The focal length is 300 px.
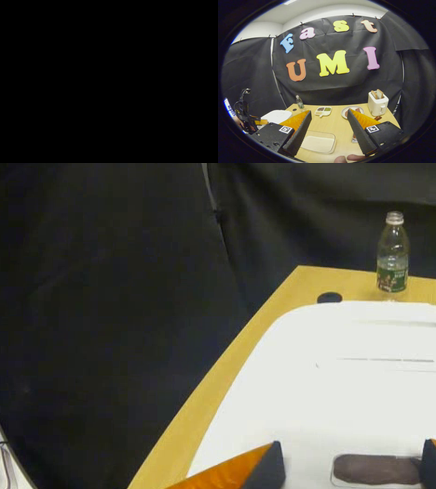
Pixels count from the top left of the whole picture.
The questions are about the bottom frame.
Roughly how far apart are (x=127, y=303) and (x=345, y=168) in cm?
63.4

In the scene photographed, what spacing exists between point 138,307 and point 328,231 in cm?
53.0

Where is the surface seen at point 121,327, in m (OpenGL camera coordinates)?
(-0.257, -0.005, -0.745)

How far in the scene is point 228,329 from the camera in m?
0.965

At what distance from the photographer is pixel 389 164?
497 millimetres

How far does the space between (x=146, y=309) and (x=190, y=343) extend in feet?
0.620

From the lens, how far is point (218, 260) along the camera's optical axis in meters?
0.872

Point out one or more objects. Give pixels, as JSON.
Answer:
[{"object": "white rice cooker", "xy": [375, 379]}]

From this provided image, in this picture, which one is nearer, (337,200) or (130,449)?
(337,200)

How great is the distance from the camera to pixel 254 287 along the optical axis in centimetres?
92.2

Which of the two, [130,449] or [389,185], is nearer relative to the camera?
[389,185]

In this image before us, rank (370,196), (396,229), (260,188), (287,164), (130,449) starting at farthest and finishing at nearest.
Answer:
(130,449) → (260,188) → (287,164) → (370,196) → (396,229)

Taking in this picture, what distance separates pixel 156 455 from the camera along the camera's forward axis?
0.402m

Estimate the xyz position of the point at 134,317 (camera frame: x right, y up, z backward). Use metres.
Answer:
(-0.225, 0.024, -0.763)

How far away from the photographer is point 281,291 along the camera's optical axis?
639 millimetres

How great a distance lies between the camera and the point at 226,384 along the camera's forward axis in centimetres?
46.7

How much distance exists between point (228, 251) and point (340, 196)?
0.383 meters

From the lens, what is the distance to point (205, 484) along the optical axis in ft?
0.376
